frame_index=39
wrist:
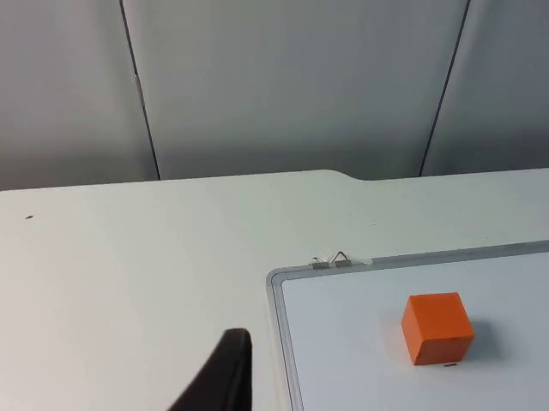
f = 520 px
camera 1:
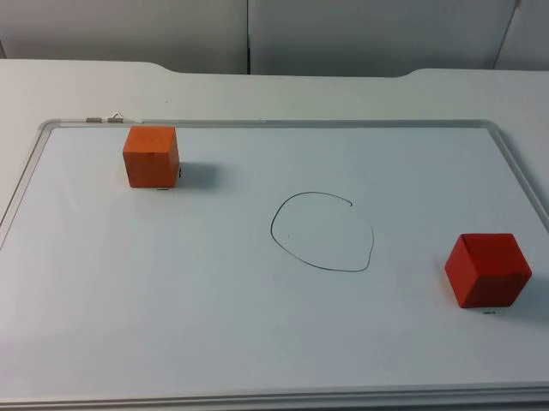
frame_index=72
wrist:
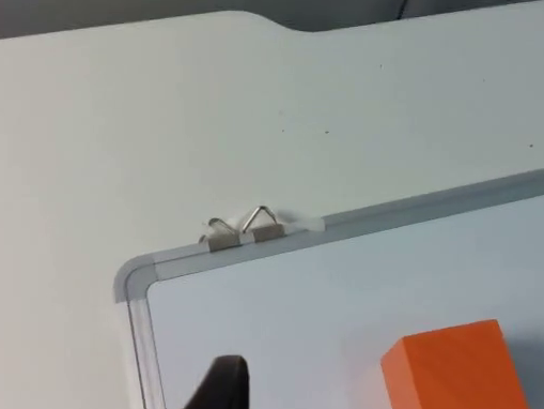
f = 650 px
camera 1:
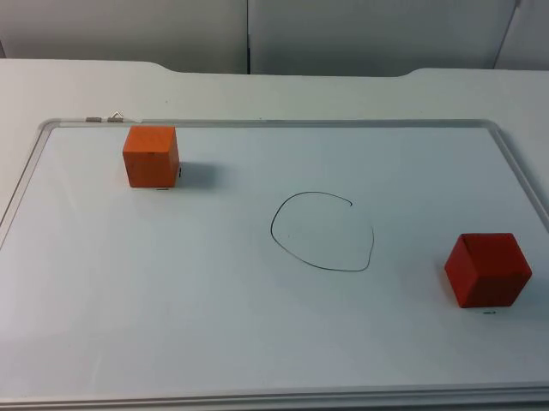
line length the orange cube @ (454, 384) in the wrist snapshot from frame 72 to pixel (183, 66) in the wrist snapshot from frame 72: 10.7 in
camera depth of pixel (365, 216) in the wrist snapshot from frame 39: 26.6 in
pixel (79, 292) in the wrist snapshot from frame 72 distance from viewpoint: 14.6 in
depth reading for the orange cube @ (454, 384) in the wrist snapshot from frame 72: 11.8 in
